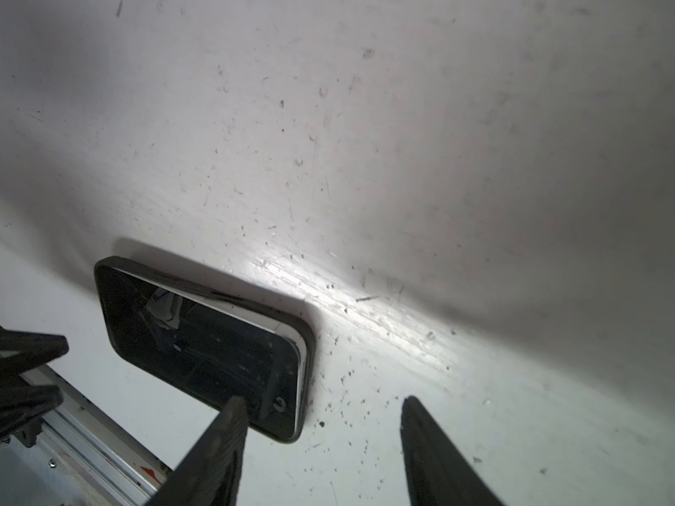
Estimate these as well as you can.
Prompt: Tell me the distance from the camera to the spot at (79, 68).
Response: 153 millimetres

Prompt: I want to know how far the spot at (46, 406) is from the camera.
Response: 146 millimetres

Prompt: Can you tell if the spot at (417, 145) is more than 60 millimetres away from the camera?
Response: Yes

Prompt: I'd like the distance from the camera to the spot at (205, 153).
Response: 140 millimetres

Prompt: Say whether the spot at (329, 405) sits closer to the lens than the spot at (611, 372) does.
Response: No

